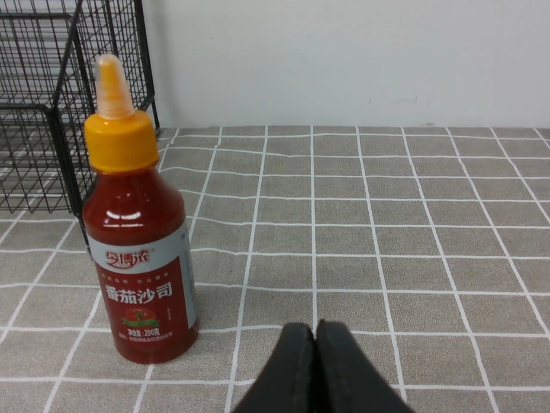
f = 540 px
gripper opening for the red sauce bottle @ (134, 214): 2 inches
